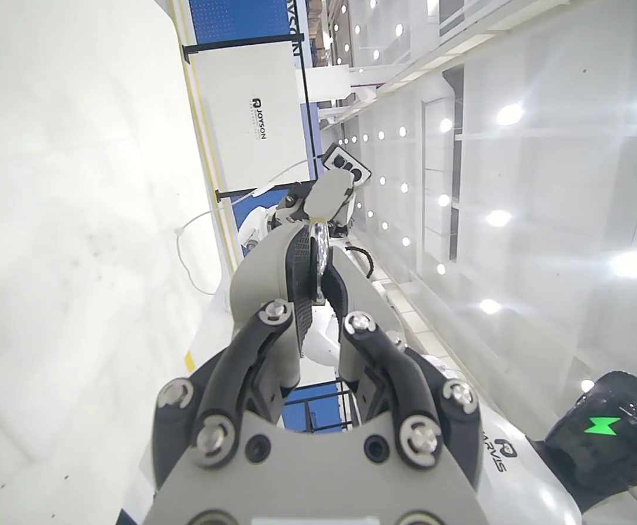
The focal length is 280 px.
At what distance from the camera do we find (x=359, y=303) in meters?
0.122

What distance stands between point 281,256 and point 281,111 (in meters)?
2.764

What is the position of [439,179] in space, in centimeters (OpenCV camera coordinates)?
(248.8, -171.3, 568.9)

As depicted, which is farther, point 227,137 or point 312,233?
point 227,137

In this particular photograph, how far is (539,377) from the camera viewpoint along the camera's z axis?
4.269 meters

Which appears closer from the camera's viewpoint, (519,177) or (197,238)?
(197,238)

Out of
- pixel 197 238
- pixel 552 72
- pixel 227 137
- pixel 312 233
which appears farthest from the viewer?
pixel 552 72

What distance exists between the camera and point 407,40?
5.687 meters

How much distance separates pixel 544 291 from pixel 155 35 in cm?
485.0

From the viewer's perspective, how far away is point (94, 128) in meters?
0.306

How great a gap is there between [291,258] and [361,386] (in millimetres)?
61

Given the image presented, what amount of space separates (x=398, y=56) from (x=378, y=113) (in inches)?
67.61

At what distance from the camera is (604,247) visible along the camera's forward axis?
283.0 centimetres

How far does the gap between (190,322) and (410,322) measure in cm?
758.7

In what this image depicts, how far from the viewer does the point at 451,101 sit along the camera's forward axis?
492.6 cm

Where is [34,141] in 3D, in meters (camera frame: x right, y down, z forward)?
(-0.245, -0.104, 0.226)

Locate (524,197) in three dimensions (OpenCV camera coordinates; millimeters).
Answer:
(2892, -915, 3790)

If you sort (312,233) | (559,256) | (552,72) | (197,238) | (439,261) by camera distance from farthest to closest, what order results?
(439,261), (559,256), (552,72), (197,238), (312,233)

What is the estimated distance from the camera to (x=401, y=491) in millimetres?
62

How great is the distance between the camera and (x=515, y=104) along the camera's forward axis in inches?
139.01

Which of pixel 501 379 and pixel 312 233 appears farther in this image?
pixel 501 379

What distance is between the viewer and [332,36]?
7605 mm

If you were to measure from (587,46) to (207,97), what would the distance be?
3.799 metres
